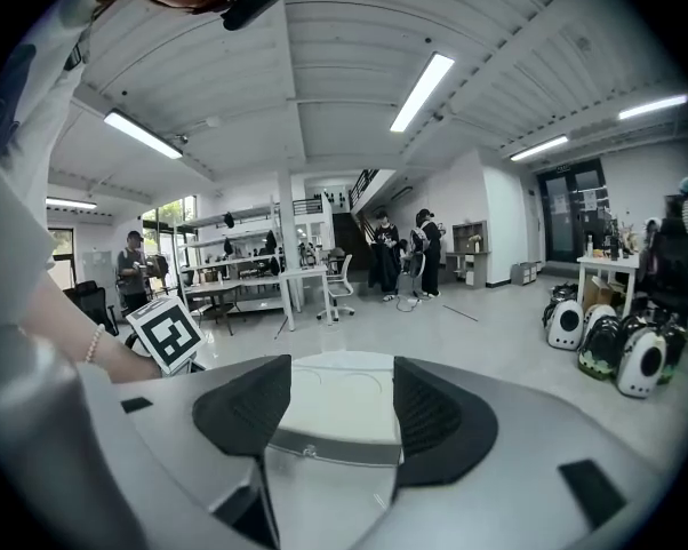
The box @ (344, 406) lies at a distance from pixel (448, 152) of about 4.53 m.
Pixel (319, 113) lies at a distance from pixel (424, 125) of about 1.71 m.
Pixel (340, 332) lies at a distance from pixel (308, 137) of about 3.04 m.
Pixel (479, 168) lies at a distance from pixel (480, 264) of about 1.95 m.
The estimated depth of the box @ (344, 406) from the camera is 0.22 m.
